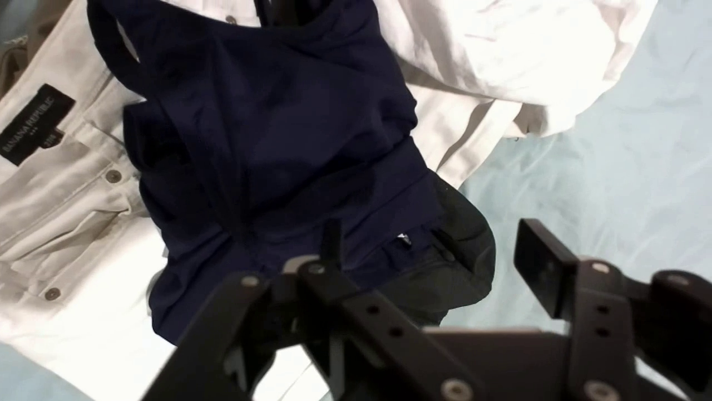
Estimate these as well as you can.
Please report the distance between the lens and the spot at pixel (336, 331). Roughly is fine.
10 centimeters
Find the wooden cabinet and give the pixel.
wooden cabinet not visible
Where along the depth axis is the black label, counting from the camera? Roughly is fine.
26 centimeters
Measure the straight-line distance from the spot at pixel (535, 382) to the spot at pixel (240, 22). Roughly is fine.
29 centimeters
